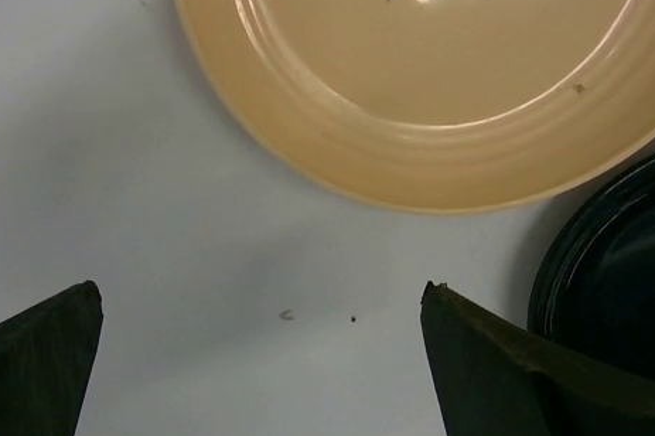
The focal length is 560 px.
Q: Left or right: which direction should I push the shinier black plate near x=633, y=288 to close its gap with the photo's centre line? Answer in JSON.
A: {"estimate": "left"}
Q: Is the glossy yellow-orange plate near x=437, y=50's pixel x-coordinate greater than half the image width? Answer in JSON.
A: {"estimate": "yes"}
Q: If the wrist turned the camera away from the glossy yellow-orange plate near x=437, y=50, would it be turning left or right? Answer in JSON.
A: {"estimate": "left"}
